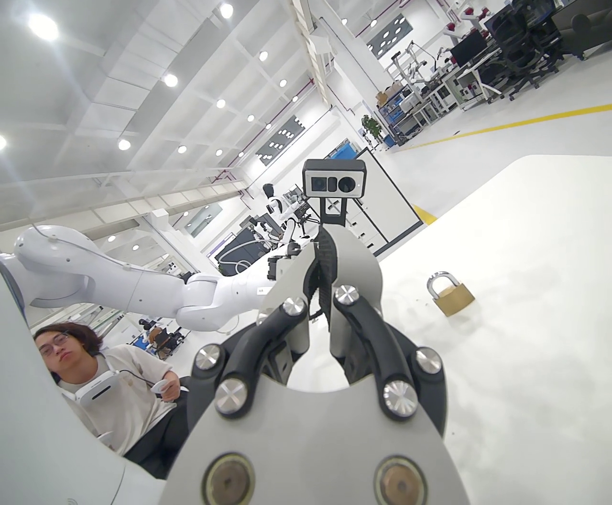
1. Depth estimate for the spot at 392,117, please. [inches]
220.1 in
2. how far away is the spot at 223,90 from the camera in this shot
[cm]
428.6 cm
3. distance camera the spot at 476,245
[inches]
15.3 in
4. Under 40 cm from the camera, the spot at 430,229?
no
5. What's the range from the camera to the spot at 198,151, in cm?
535.7 cm
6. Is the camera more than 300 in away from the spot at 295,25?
no
